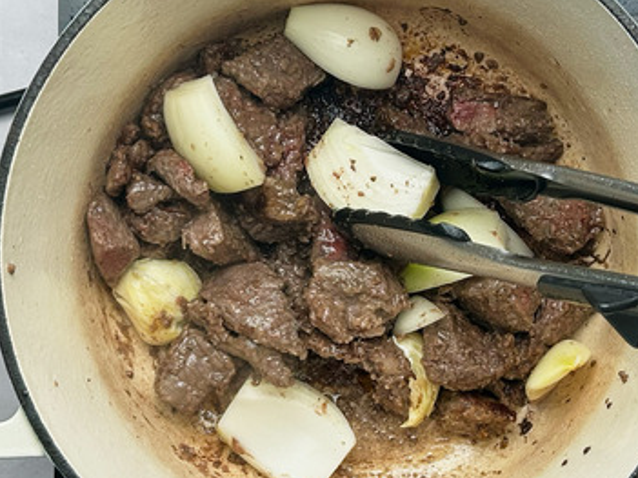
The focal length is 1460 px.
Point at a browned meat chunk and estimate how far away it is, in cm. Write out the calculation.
Pixel: (504, 122)
Endpoints: (451, 102), (564, 146)
Apparent span = sqrt((564 - 451)^2 + (146 - 102)^2) = 121 px
Real span ≈ 5.2 cm
Depth = focal length * real span / apparent span = 1460 * 5.2 / 121 = 62.7 cm
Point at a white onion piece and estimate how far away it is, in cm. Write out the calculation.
Pixel: (288, 433)
Endpoints: (226, 408), (342, 460)
Apparent span = sqrt((342 - 226)^2 + (460 - 408)^2) = 127 px
Real span ≈ 5.4 cm
Depth = focal length * real span / apparent span = 1460 * 5.4 / 127 = 62.1 cm
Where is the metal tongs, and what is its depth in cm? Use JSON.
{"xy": [560, 277], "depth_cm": 52.1}
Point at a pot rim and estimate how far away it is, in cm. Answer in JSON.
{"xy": [53, 64], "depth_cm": 51.4}
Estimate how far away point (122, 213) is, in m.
0.609
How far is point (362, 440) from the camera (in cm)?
63.7
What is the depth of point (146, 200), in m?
0.601
